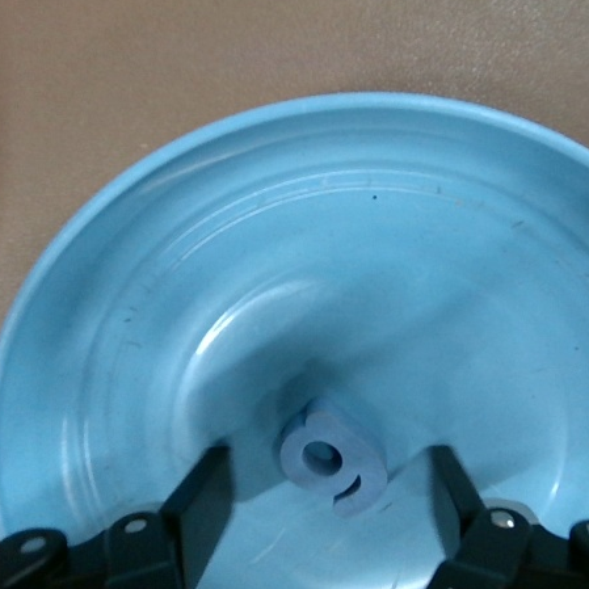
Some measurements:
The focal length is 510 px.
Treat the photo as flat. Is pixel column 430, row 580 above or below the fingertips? below
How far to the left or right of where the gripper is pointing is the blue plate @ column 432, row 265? right by 2.9 cm
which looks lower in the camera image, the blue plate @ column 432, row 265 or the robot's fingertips the robot's fingertips
